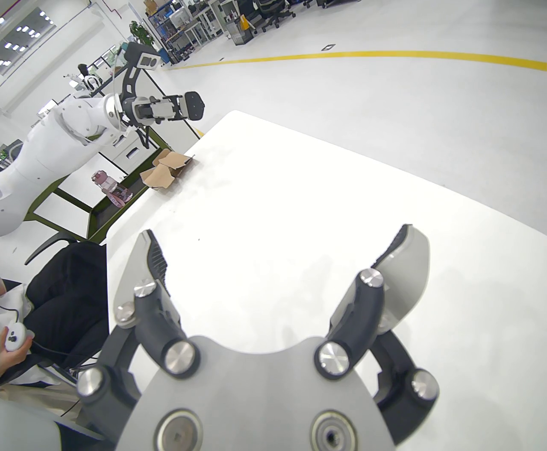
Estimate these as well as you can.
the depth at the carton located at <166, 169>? about 57.9 centimetres
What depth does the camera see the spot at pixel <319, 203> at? about 34.4 centimetres
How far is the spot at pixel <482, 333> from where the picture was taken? about 17.4 centimetres
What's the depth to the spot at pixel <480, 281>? about 19.6 centimetres
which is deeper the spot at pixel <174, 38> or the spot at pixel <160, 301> the spot at pixel <174, 38>
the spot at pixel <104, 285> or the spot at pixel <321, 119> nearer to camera the spot at pixel <104, 285>
